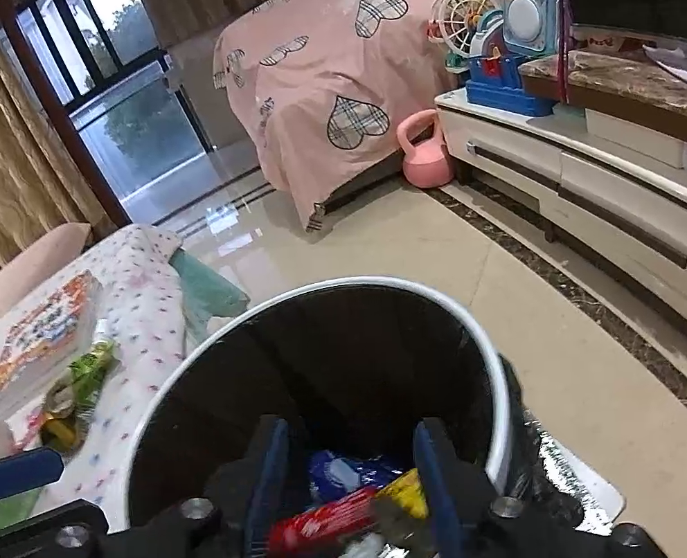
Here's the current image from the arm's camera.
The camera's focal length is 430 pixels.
Taking depth into account, pixel (12, 248) and pixel (180, 191) are 129 centimeters apart.
The z-distance from the camera to pixel (180, 191) is 288 centimeters.
Measured in 3D, the distance from pixel (538, 1) to pixel (161, 257) is 99 centimeters.
From the viewpoint of this photo, pixel (12, 248) is 192 centimeters away.
Out of pixel (573, 379) and pixel (453, 356), closest to the camera is pixel (453, 356).
Pixel (483, 183) has a depth from the camera of 134 centimeters.
